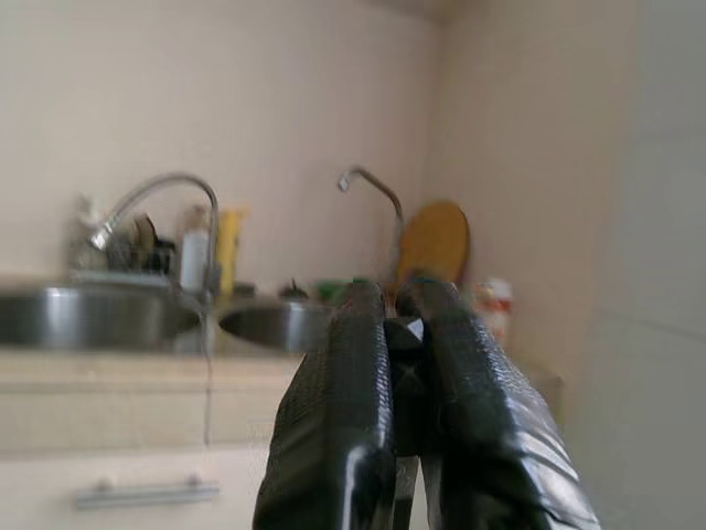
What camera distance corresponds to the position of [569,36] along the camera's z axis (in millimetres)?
792

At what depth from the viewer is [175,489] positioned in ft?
1.726

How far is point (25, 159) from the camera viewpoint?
87.3 centimetres

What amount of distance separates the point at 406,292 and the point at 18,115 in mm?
1049

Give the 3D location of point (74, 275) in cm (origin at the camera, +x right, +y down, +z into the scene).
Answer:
(-55.6, 2.8, 88.9)

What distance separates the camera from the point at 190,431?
0.536 metres

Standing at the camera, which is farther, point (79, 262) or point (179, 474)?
point (79, 262)

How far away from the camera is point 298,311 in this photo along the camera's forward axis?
0.961 m

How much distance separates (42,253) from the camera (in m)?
0.904

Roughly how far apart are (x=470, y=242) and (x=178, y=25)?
0.764m

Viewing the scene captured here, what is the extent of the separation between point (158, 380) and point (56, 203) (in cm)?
59.1

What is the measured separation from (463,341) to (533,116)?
0.873 m

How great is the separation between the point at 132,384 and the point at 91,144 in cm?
61.9

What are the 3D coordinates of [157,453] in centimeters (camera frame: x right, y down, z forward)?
(-23.1, 22.5, 52.5)

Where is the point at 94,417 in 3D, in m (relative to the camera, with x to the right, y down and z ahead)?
(-0.288, 0.174, 0.496)

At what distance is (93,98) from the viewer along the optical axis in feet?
2.949

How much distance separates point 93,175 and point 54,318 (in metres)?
0.303

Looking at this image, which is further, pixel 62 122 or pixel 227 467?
pixel 62 122

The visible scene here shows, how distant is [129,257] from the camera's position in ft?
2.997

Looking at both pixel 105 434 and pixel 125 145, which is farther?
pixel 125 145

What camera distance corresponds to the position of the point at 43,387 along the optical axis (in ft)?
1.549
